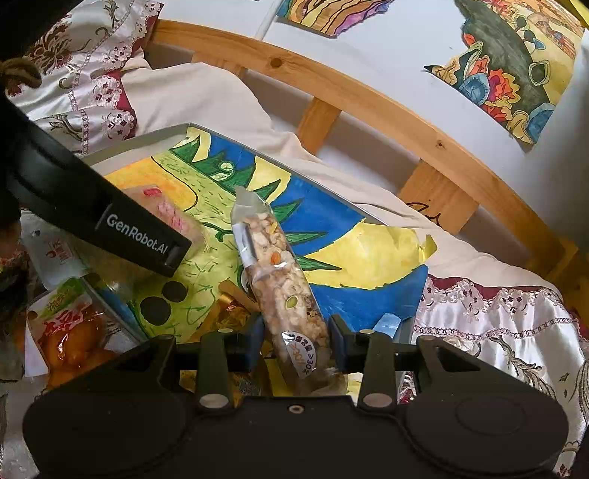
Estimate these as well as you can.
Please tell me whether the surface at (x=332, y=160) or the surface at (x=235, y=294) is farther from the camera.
It would be the surface at (x=332, y=160).
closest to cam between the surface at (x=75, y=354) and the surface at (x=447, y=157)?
That would be the surface at (x=75, y=354).
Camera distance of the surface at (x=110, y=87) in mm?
Roughly 289 millimetres from the viewpoint.
